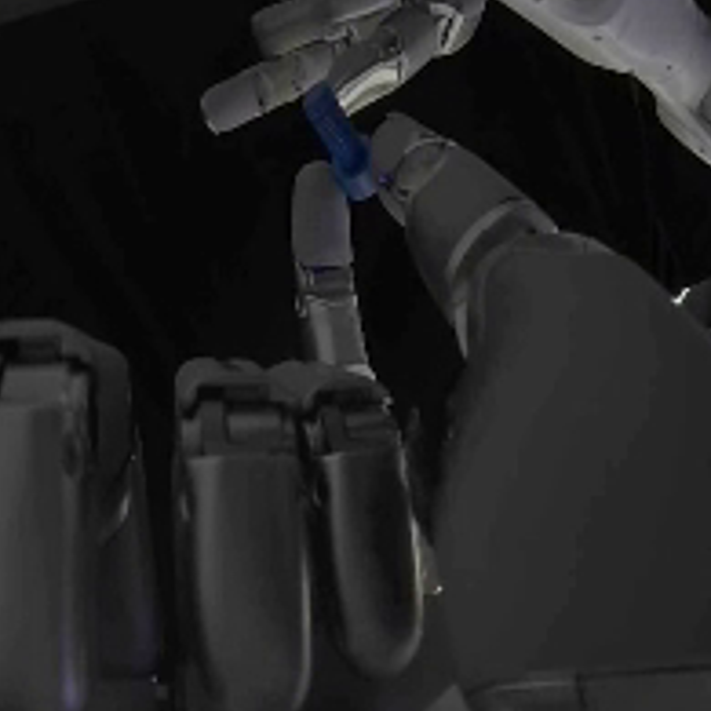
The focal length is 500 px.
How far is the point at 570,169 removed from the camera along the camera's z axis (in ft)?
3.848

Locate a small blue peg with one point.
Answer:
[326, 125]

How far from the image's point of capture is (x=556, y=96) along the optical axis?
109.7 centimetres

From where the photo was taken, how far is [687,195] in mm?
1220

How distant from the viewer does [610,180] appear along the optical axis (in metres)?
1.206
